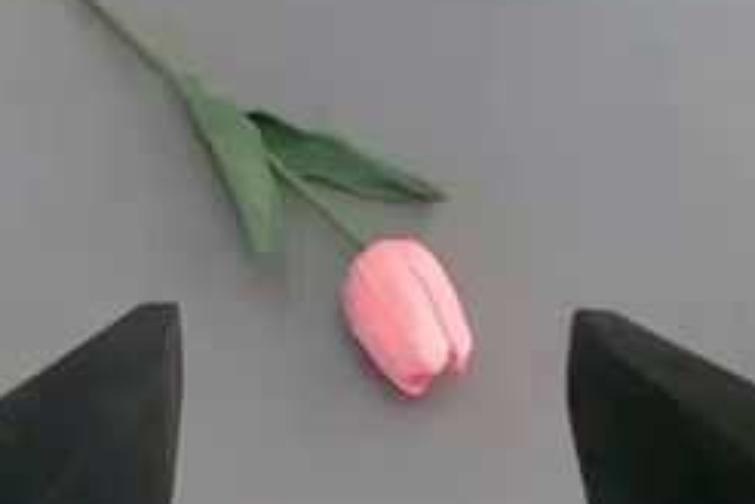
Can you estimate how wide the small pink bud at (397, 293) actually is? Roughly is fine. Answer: 0.03 meters
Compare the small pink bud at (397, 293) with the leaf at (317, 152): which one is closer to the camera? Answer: the small pink bud
